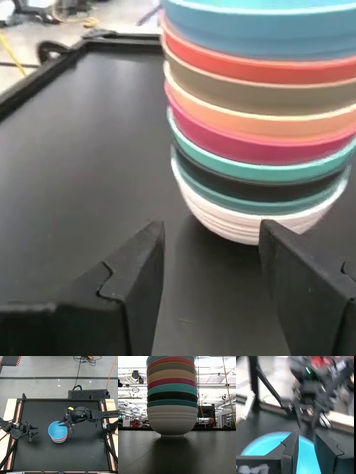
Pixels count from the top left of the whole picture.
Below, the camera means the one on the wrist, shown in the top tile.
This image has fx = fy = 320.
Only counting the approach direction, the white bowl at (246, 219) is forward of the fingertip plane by 10.9 centimeters.
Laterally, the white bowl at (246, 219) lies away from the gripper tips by 3.4 centimeters to the right.
